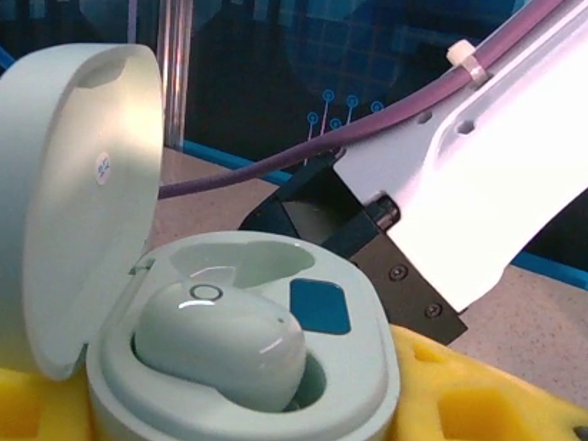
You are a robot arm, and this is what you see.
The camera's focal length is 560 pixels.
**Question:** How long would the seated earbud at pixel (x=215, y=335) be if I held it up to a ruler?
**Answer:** 2.0 cm

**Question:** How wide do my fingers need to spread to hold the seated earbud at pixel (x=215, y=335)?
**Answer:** 1.1 cm

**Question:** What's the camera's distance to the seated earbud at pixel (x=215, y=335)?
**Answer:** 6.2 cm

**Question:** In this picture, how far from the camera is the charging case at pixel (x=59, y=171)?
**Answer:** 6.9 cm

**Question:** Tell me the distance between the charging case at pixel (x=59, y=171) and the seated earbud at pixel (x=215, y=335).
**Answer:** 2.8 cm

